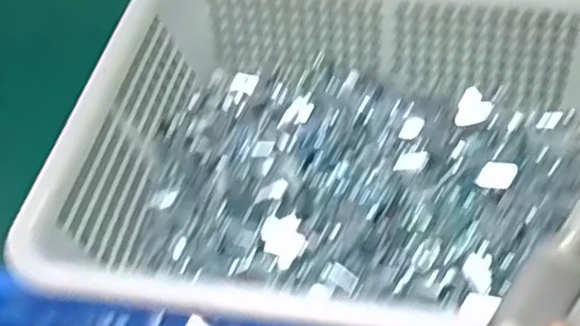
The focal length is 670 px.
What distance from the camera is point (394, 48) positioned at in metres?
0.441

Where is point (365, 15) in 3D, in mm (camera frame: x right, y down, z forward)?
(50, -95, 433)

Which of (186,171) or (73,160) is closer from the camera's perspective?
(73,160)

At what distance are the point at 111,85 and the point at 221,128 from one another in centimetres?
7.4

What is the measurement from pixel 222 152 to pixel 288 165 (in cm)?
4.1

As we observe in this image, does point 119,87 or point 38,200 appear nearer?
point 38,200

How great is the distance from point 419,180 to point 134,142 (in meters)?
0.170

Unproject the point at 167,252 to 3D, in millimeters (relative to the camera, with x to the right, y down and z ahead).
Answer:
(-68, 50, 389)

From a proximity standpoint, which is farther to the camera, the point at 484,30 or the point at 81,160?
the point at 484,30

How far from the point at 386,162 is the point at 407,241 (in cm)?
5.4

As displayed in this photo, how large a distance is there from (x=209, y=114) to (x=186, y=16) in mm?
68

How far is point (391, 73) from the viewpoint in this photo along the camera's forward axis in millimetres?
454

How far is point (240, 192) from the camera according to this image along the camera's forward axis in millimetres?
398

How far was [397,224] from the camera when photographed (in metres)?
0.380

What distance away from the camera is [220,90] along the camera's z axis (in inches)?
18.12

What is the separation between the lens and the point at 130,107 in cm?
41.0

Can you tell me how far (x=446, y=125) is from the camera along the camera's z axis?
41.7cm

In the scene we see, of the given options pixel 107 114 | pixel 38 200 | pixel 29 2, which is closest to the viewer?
pixel 38 200

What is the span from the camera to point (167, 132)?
42.7cm

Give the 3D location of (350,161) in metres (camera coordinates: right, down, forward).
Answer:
(0.038, -0.001, 0.405)

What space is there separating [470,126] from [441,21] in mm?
70

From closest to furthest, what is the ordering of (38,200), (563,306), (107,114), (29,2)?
(563,306)
(38,200)
(107,114)
(29,2)

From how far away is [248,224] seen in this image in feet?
1.271
